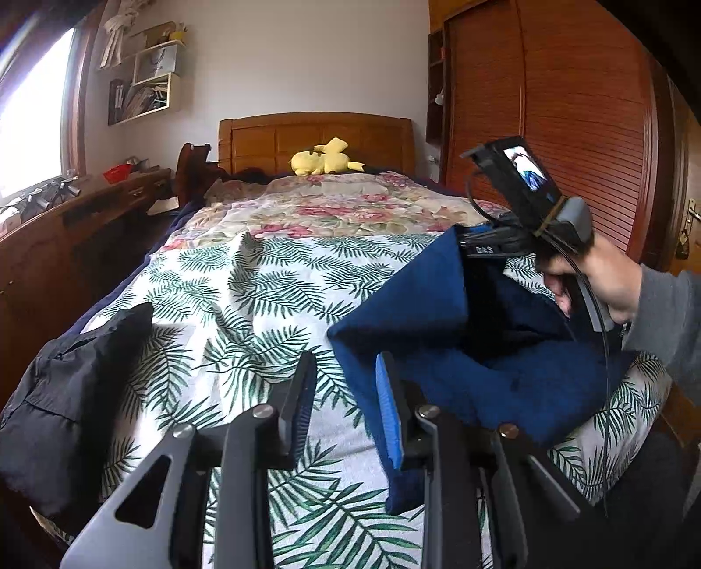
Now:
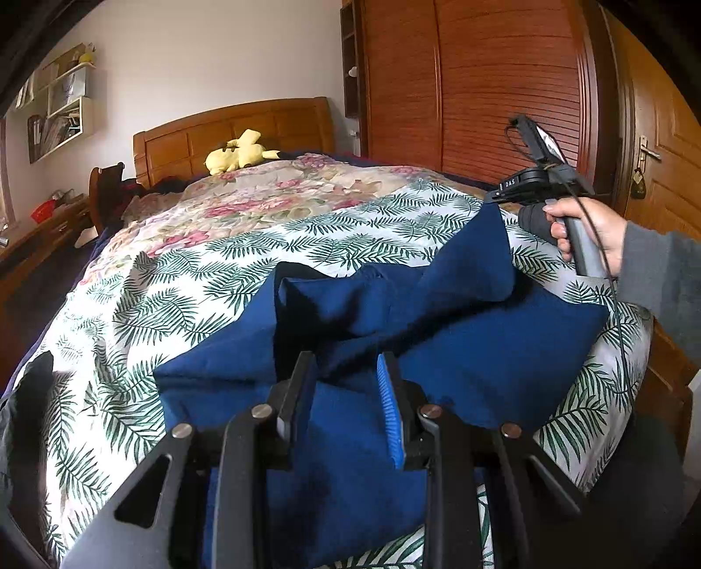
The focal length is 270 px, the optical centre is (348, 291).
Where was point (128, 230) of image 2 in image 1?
[214, 210]
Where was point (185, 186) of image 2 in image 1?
[270, 179]
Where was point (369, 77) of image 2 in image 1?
[455, 108]
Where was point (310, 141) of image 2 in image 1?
[392, 160]
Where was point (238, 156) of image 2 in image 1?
[325, 162]
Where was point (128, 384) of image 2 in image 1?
[259, 348]
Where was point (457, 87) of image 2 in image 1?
[538, 134]
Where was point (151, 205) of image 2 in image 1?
[235, 190]
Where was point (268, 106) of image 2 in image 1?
[356, 118]
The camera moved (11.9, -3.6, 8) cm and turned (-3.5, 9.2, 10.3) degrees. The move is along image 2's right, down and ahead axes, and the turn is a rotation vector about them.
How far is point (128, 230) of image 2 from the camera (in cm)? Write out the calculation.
Same point in image 1: (214, 210)
Lens distortion: too large to triangulate
Depth ≈ 83.0 cm
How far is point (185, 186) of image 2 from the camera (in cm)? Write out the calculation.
Same point in image 1: (270, 179)
Lens distortion: too large to triangulate
Depth ≈ 125.9 cm
